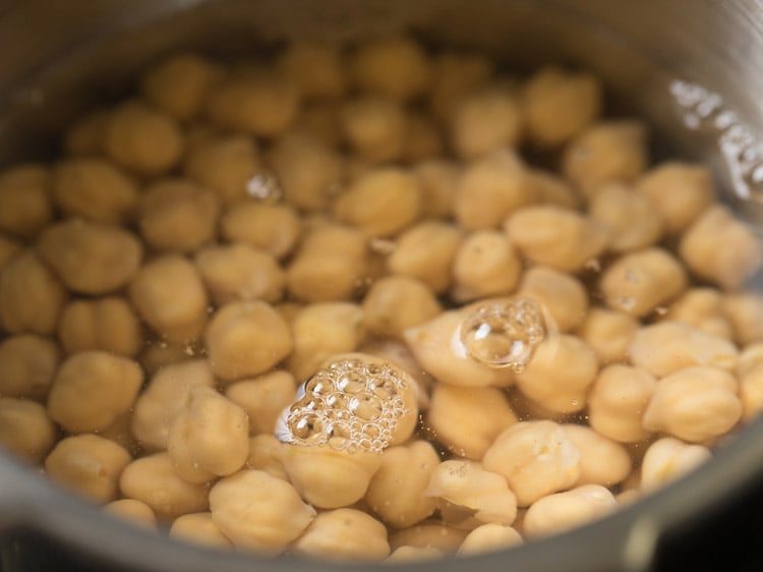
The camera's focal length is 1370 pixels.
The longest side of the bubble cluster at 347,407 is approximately 0.02 m.
